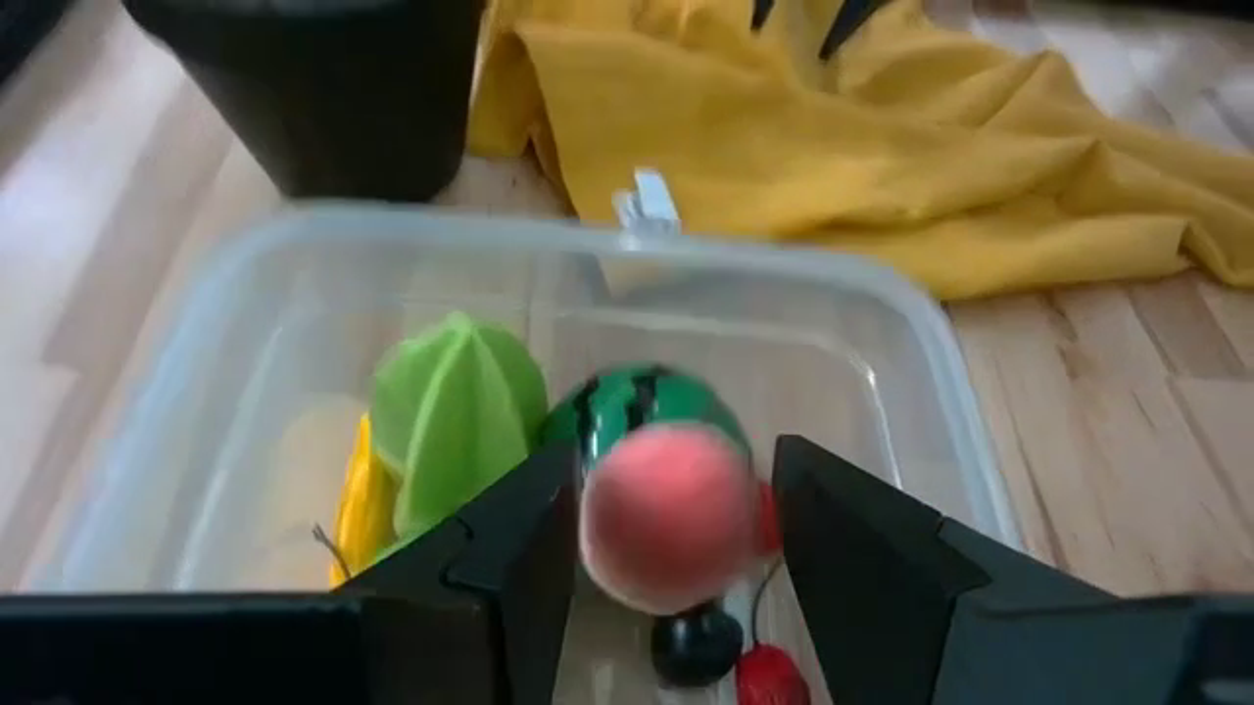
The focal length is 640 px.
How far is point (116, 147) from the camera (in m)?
0.259
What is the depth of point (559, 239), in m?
0.153
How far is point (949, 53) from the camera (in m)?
0.344
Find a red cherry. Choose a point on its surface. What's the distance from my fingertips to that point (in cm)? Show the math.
Where the fingertips would meet: at (690, 470), depth ≈ 11.0 cm
Red cherry: at (769, 674), depth ≈ 17.3 cm
Ahead = object depth - fingertip depth = 17.3 - 11.0 = 6.3 cm
Right of the fingertips ≈ 2.8 cm
Down from the fingertips ≈ 6.7 cm
Distance = √(ahead² + right² + down²) = √(6.3² + 2.8² + 6.7²) = 9.6 cm
